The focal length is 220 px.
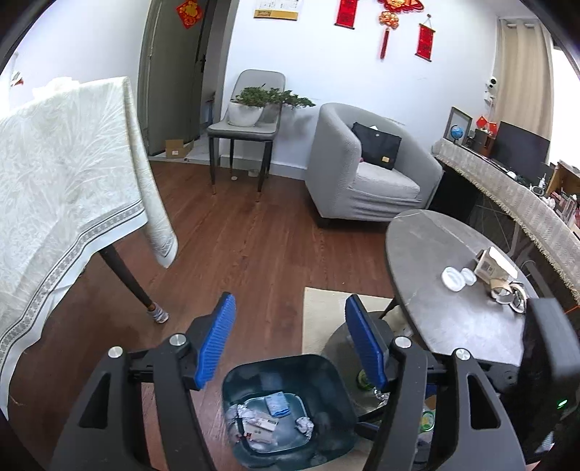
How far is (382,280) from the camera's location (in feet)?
3.245

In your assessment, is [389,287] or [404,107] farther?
[404,107]

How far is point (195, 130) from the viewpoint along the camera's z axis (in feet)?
7.469

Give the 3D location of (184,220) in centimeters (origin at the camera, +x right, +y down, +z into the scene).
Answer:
(-56.2, -10.8, 111.4)

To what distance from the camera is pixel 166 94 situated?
1.621 metres

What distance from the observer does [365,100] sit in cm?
131.4

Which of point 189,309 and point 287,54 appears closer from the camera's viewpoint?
point 189,309

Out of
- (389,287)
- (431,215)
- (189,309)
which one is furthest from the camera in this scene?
(389,287)

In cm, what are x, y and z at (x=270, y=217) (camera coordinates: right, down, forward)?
(-9.8, -12.5, 125.3)

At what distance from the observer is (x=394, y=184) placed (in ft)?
3.501

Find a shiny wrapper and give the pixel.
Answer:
[511, 294]

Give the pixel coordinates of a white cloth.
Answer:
[65,188]

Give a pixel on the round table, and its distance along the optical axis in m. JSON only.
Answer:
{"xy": [450, 319], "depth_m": 0.204}

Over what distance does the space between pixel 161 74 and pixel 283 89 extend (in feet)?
4.273

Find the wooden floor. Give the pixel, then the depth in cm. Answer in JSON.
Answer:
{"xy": [254, 246], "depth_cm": 104.0}

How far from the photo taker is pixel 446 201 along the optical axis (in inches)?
55.56

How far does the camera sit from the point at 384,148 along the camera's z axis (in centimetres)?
120.4

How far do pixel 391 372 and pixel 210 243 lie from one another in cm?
103.0

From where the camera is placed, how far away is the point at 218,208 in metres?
1.250

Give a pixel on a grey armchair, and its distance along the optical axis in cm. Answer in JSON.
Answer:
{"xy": [366, 170], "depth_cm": 109.4}

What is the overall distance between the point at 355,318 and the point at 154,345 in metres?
0.739

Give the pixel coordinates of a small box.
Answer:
[495,266]

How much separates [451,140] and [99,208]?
6.824 ft
